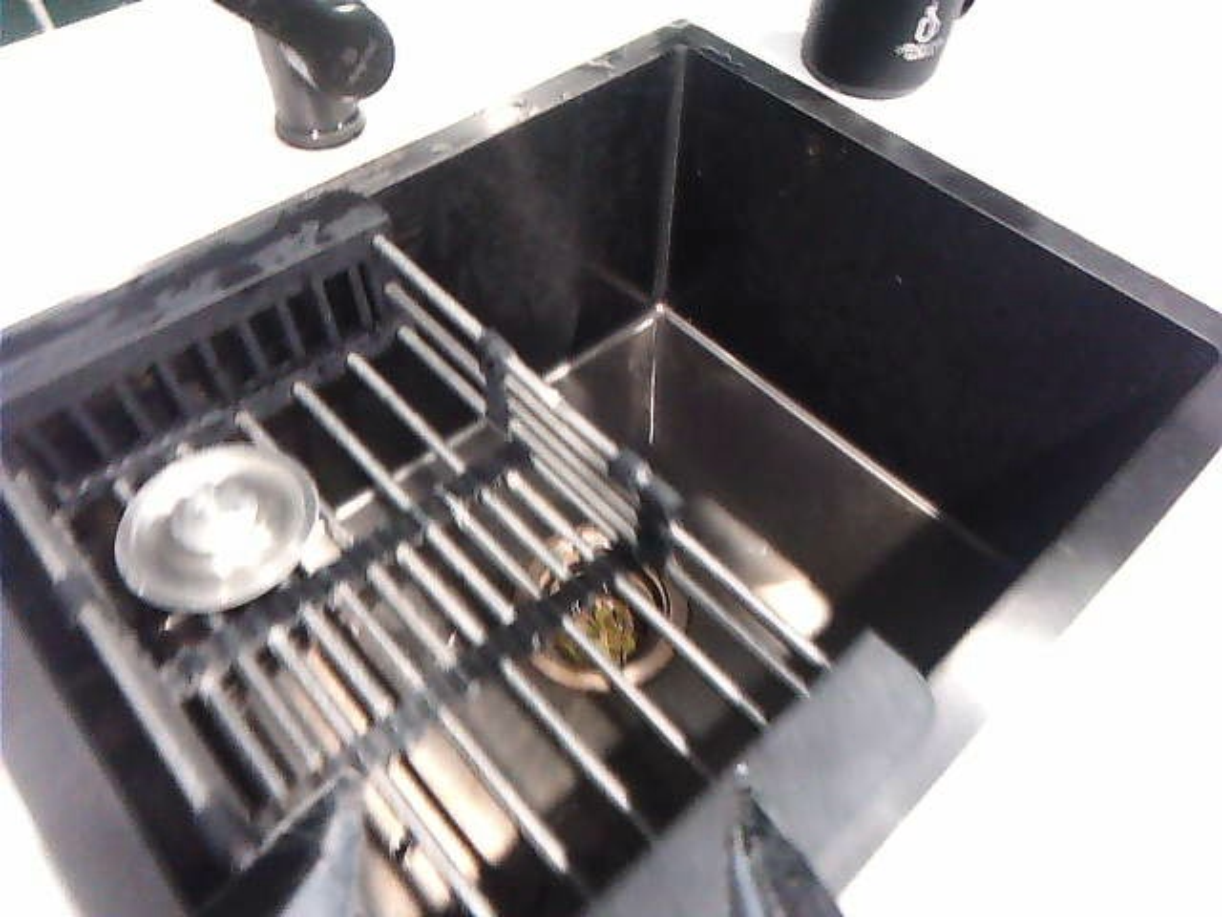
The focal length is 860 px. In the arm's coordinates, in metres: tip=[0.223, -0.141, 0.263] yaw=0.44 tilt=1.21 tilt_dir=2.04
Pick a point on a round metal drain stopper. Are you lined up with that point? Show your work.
Round metal drain stopper: pixel (214, 533)
Where the gripper would land, going straight down: below the picture
Error right in the picture ≈ -0.185 m
Error up in the picture ≈ 0.187 m
Picture right, in the arm's axes = (cos(yaw), sin(yaw)) = (cos(0.44), sin(0.44)) = (0.905, 0.426)
Picture up, in the arm's axes = (-sin(yaw), cos(yaw)) = (-0.426, 0.905)
Move = error right * picture right + error up * picture up = -0.185 * (0.905, 0.426) + 0.187 * (-0.426, 0.905) = (-0.247, 0.090) m
Goal = tip + move = (0.223, -0.141) + (-0.247, 0.090) = (-0.024, -0.051) m
Length of the move = sqrt((-0.247)^2 + 0.090^2) = 0.263 m
Lined up (within 0.02 m)? 0.263 >= 0.02, so no
